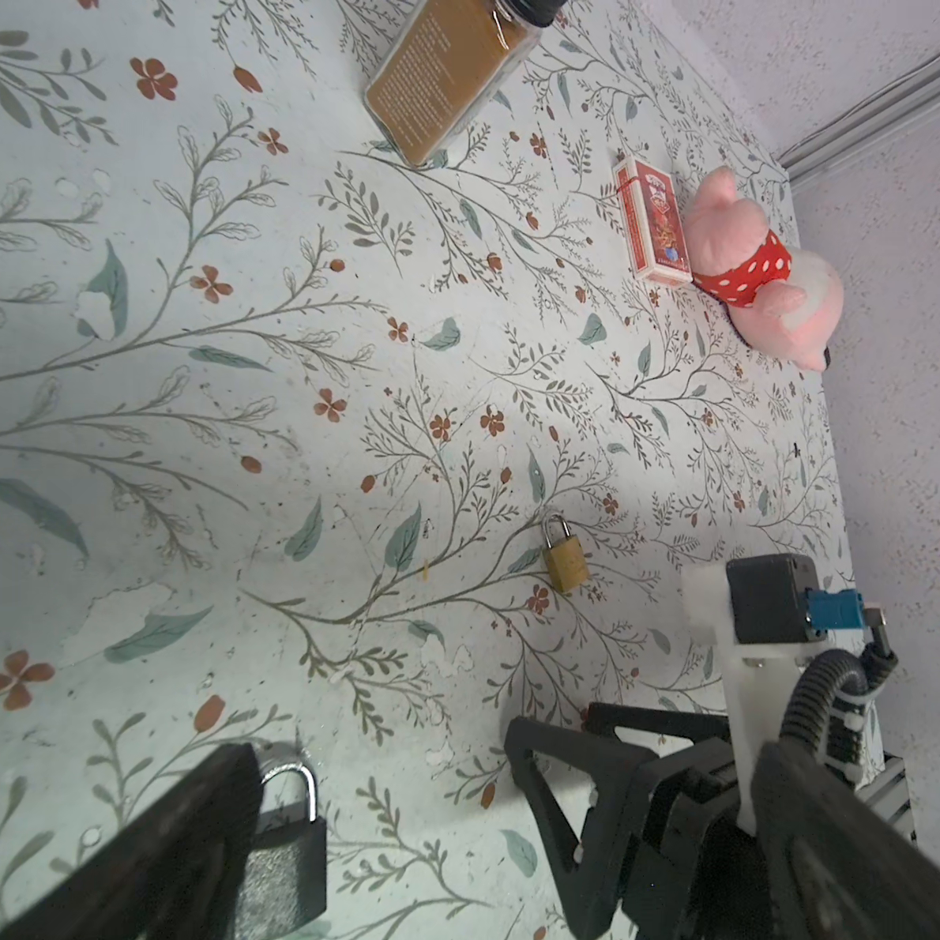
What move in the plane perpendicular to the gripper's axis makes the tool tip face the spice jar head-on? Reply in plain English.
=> That's 1.4 cm to the left and 14.0 cm up.
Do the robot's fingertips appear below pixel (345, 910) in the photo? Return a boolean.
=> False.
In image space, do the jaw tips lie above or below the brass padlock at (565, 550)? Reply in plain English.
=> In the image, the jaw tips are below the brass padlock at (565, 550).
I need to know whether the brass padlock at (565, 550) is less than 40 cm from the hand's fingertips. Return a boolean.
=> true
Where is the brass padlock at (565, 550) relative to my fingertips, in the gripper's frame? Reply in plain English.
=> In the end effector's own frame, reaching the brass padlock at (565, 550) takes a move of 3.5 cm to the right, 8.5 cm down and 18.7 cm forward.
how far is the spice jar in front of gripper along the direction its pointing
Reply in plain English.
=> Still 22.4 cm.
